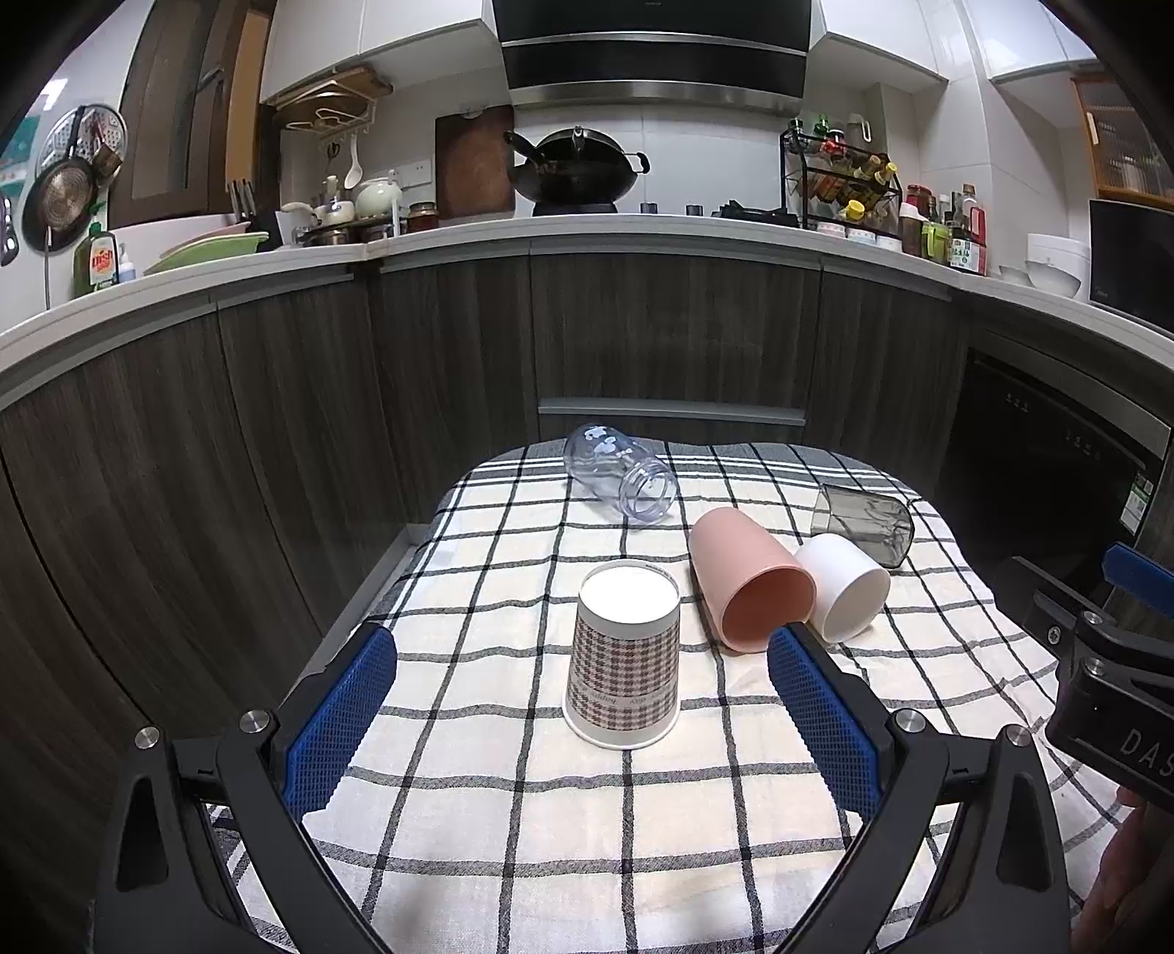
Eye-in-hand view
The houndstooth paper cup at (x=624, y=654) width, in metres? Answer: About 0.056 m.
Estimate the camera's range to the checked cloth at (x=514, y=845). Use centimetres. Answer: About 17.2 cm.
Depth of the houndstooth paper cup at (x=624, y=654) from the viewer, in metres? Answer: About 0.201 m.
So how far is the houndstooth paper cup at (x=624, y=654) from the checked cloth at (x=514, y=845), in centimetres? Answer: About 11.5 cm.
